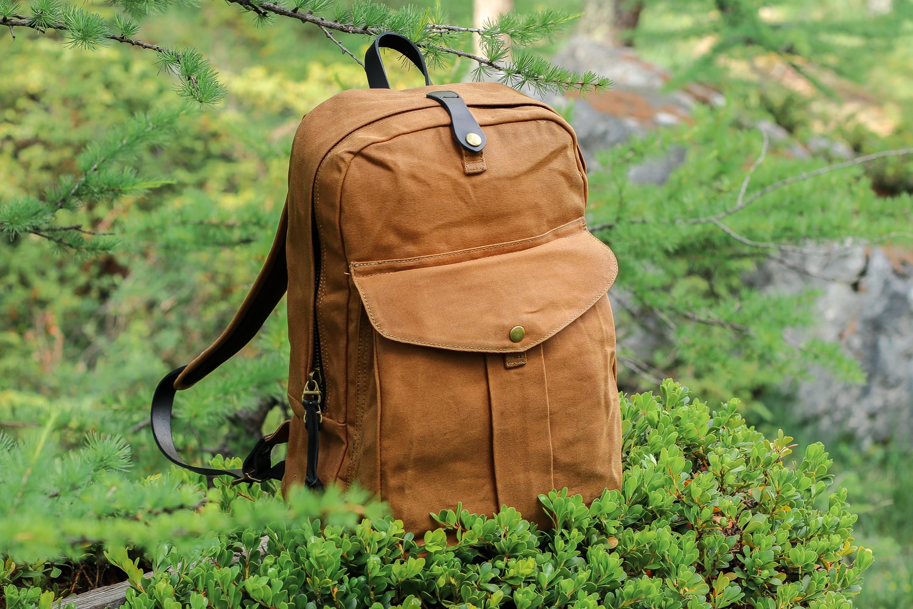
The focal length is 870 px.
Find the distance between the front flap pocket near column 487, row 294 and the camera. Measure in millimeters. No need to be exact.
Answer: 756 mm
how big is the leather strap tab near column 312, row 440 lengthwise
Measure in millimeters. No need to be exact.
Answer: 82 mm
How much is the width of the leather strap tab near column 312, row 440? Measure in millimeters. No need to be exact.
Answer: 11 mm
